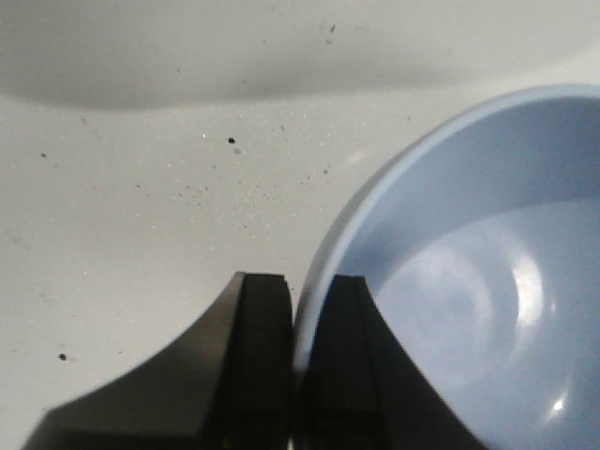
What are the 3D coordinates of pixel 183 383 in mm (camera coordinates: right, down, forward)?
(-18, 27, 70)

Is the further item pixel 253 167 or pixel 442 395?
pixel 253 167

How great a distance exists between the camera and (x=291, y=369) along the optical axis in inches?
3.25

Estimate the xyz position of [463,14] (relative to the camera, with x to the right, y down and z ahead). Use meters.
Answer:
(0.061, -0.071, 0.174)

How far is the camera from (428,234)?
6.13 inches

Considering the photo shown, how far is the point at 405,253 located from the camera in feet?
0.52

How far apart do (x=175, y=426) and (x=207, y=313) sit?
0.03m

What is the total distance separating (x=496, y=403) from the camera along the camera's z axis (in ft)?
0.52

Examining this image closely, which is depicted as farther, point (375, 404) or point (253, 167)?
point (253, 167)

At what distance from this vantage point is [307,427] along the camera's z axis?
77 mm

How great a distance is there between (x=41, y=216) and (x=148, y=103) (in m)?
0.06

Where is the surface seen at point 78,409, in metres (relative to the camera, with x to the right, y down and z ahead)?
(-0.030, 0.028, 0.063)

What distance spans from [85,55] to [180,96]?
0.04 meters

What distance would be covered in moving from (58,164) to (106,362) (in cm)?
8.2

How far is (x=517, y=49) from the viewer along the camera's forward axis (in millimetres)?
175

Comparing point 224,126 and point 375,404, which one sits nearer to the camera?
point 375,404

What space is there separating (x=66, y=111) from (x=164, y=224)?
2.27 inches

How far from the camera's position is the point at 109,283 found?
18.6 centimetres

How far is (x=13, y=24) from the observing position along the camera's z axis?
0.18 m

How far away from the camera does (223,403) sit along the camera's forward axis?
0.07 meters

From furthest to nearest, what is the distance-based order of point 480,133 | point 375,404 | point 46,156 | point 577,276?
point 46,156 > point 577,276 > point 480,133 > point 375,404

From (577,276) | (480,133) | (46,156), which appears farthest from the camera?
(46,156)
